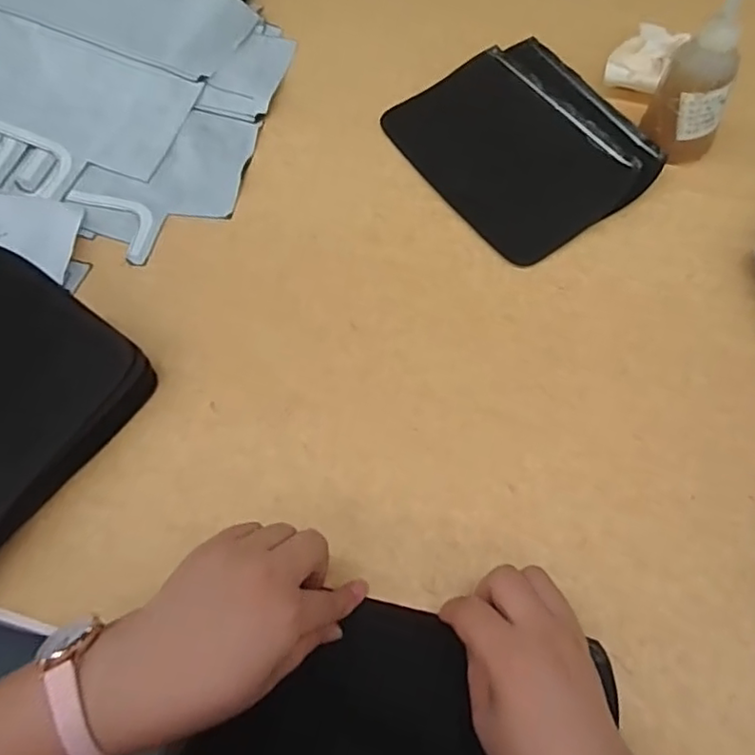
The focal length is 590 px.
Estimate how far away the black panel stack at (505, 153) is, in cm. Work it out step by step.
Opposite edges: (447, 75), (598, 223)
True size ≈ 19.8 cm
Size in the image = √((598 - 447)² + (223 - 75)²) = 211 px
Depth = focal length · true size / size in the image = 590 · 19.8 / 211 = 55.4 cm
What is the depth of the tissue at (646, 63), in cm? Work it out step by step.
Opposite edges: (603, 82), (689, 34)
True size ≈ 9.8 cm
Size in the image = √((689 - 603)² + (82 - 34)²) = 98 px
Depth = focal length · true size / size in the image = 590 · 9.8 / 98 = 59.0 cm
